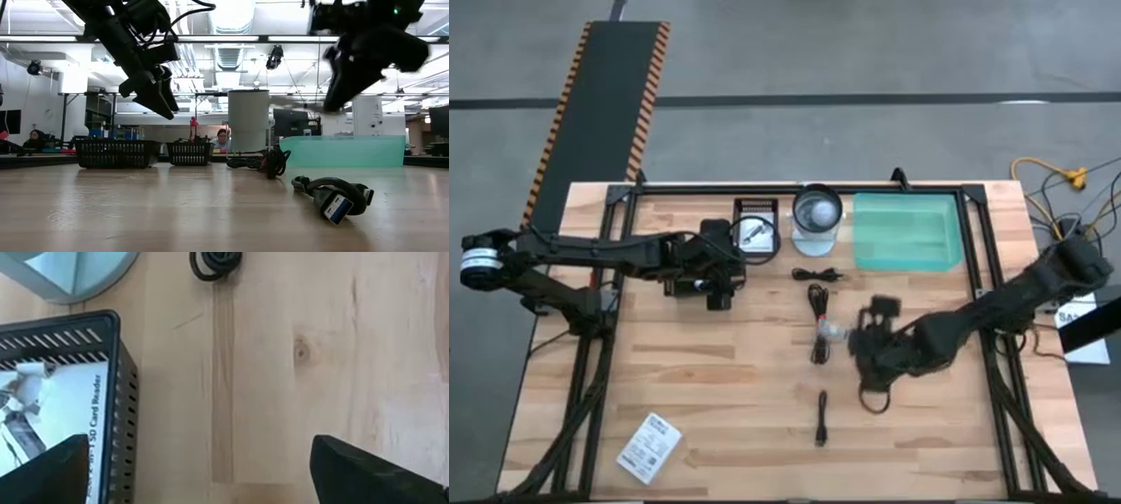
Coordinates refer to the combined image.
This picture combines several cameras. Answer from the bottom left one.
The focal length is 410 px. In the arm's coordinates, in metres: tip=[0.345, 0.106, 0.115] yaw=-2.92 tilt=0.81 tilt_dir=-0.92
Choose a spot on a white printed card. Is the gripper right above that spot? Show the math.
White printed card: pixel (28, 423)
Where the gripper would land: (271, 492)
Gap right in the image ≈ -0.133 m
Gap up in the image ≈ 0.041 m
Image right, in the arm's axes = (cos(yaw), sin(yaw)) = (cos(-2.92), sin(-2.92)) = (-0.976, -0.220)
Image up, in the arm's axes = (-sin(yaw), cos(yaw)) = (0.220, -0.976)
Move = gap right × image right + gap up × image up = -0.133 × (-0.976, -0.220) + 0.041 × (0.220, -0.976) = (0.139, -0.011) m
Target = tip + move = (0.345, 0.106) + (0.139, -0.011) = (0.484, 0.095) m
Length of the move = √(0.139² + (-0.011)²) = 0.139 m
Lined up (within 0.02 m)? 0.139 ≥ 0.02, so no
